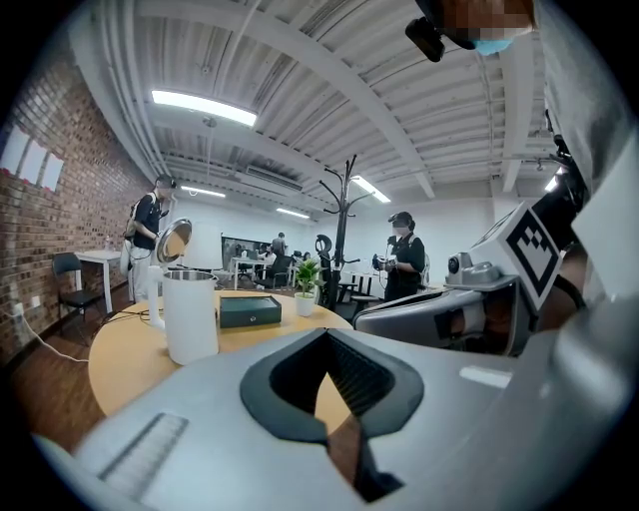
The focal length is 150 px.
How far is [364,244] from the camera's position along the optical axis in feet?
13.479

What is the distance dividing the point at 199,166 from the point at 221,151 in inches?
26.51

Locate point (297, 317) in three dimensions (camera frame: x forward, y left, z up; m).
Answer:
(0.698, 0.126, -0.309)

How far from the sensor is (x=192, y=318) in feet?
0.851

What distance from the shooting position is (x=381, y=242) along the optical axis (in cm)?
377.7

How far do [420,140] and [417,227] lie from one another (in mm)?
1952

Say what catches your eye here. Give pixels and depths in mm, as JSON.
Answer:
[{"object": "teapot", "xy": [190, 313], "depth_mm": 257}]

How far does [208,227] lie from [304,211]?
4544 mm

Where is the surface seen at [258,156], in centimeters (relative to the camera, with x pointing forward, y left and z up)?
(269.6, 135.5, 206.5)

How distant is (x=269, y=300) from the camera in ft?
2.187

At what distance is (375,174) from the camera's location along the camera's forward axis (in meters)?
2.979

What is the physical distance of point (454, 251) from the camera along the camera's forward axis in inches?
102.33

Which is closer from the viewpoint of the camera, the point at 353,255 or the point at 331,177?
the point at 331,177

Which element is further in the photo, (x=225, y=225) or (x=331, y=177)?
(x=225, y=225)

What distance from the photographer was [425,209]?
3.061m

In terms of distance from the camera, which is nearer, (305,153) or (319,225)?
(305,153)

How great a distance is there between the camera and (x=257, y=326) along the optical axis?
0.536 metres

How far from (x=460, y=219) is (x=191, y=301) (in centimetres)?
403.5
